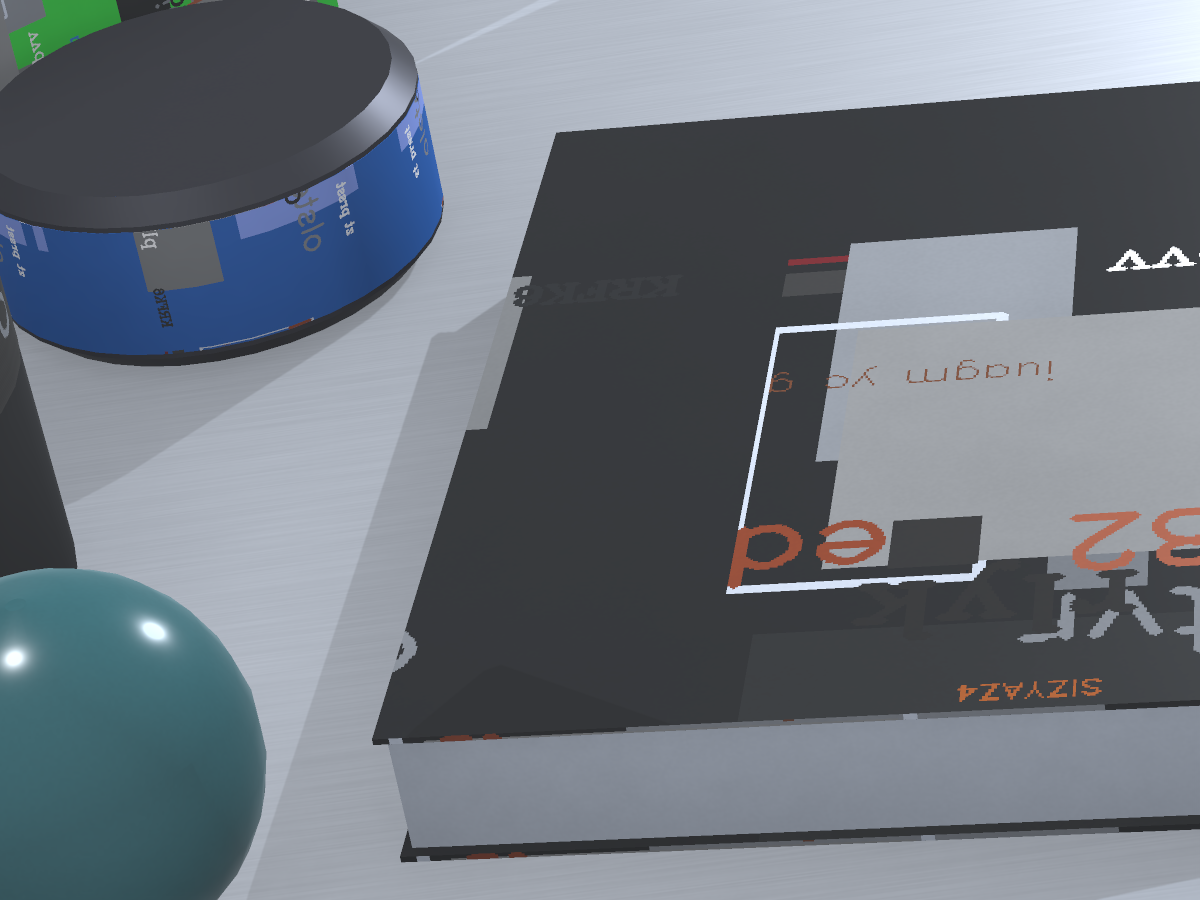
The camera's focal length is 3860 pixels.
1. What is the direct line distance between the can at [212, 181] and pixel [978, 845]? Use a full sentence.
Taking depth into account, the can at [212, 181] and pixel [978, 845] are 207 mm apart.
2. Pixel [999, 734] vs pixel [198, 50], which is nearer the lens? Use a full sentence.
Of pixel [999, 734] and pixel [198, 50], the one in front from the camera's view is pixel [999, 734].
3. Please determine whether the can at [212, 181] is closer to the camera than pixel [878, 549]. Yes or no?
no
